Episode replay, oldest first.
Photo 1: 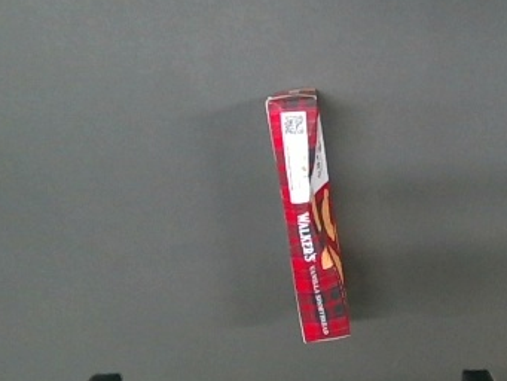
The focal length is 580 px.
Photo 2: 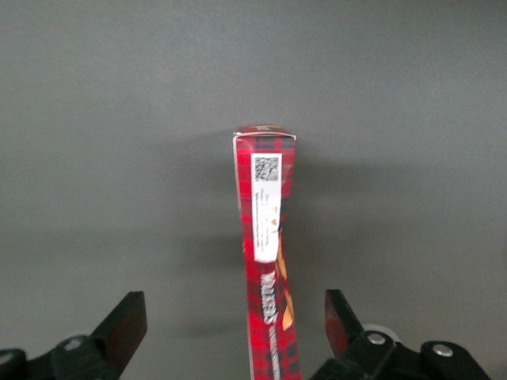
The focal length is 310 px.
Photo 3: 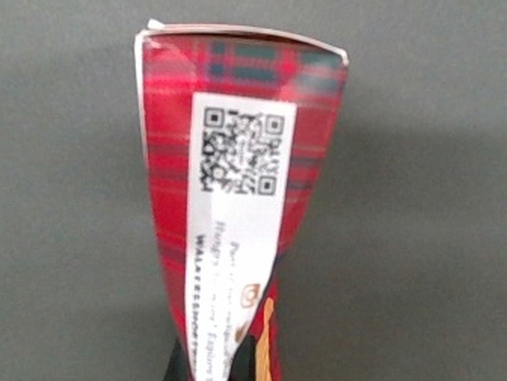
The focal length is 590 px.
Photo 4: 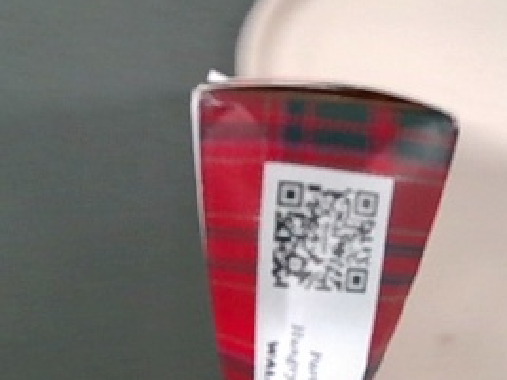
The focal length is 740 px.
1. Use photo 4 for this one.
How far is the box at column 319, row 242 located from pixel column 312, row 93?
~2.3 cm
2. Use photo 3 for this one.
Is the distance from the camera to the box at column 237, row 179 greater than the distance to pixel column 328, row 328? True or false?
false
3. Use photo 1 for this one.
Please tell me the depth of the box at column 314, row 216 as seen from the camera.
~47.1 cm
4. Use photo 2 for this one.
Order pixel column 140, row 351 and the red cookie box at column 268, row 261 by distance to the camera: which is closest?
the red cookie box at column 268, row 261
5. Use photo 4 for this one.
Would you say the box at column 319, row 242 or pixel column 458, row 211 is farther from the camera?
pixel column 458, row 211
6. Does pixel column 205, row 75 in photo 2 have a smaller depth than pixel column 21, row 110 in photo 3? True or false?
false
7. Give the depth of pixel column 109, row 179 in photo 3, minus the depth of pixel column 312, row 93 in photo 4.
10.5 cm
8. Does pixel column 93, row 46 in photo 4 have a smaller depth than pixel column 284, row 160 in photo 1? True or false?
true
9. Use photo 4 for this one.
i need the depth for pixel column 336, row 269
~11.5 cm
